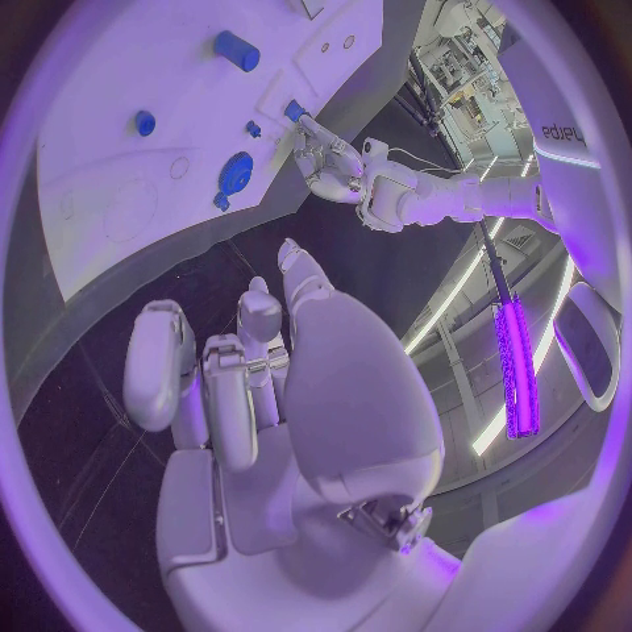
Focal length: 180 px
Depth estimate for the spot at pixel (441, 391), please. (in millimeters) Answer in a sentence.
The depth of the spot at pixel (441, 391) is 2076 millimeters.
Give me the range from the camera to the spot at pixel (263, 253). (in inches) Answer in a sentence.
In camera coordinates, the spot at pixel (263, 253) has a depth of 42.1 inches.
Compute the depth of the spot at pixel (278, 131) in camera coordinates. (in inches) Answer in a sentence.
The distance between the lens and the spot at pixel (278, 131) is 8.9 inches.
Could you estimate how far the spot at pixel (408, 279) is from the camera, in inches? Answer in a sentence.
The spot at pixel (408, 279) lies at roughly 38.2 inches from the camera.
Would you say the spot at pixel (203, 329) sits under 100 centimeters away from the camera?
yes
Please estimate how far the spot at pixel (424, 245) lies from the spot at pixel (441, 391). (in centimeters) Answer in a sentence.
Measured in 3D, the distance from the spot at pixel (424, 245) to the spot at pixel (441, 391) is 212.2 centimeters.
